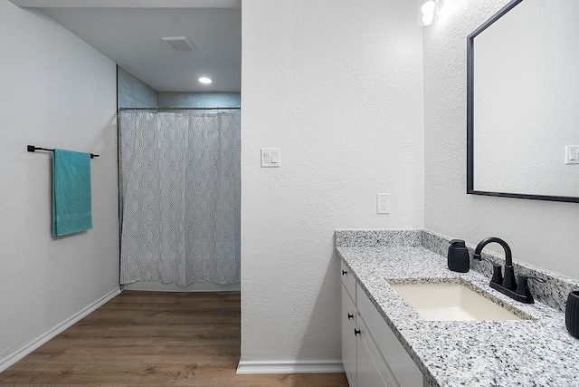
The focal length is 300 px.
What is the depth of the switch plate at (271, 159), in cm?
182.3
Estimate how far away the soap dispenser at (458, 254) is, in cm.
127.8
